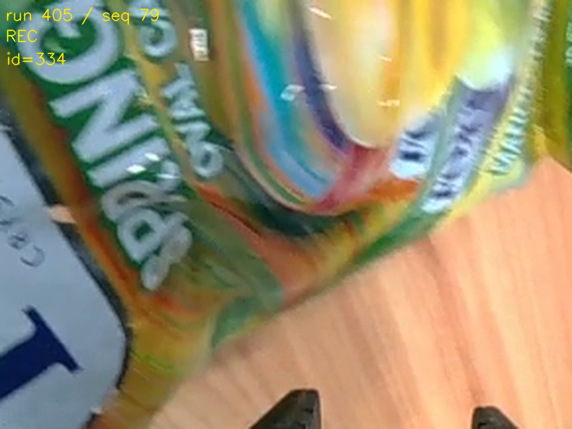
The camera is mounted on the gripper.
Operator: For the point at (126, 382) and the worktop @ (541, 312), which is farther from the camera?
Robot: Probably the worktop @ (541, 312).
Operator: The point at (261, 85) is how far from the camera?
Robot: I'd estimate 10.9 cm.
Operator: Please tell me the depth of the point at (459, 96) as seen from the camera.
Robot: Its depth is about 12.7 cm.
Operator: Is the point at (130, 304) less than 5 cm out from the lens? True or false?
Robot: false
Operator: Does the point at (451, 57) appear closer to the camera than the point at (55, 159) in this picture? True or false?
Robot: false
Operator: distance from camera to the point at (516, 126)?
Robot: Roughly 14.3 cm.
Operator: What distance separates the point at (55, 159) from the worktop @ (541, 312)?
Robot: Around 14.9 cm, point to point.
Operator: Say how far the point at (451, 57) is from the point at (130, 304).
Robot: Roughly 6.3 cm.
